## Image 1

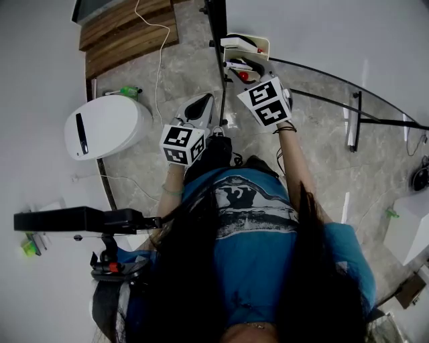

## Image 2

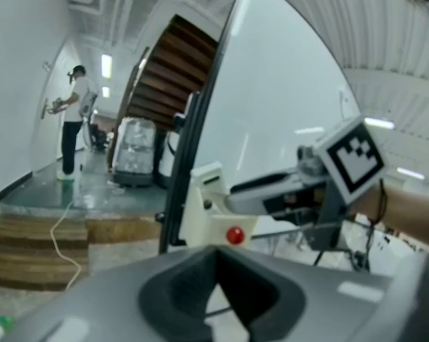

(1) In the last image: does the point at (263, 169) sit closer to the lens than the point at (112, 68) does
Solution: yes
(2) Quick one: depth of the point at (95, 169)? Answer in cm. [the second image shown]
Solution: 221.0
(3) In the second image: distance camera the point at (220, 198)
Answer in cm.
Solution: 25.8
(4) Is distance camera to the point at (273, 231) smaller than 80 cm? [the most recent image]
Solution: yes
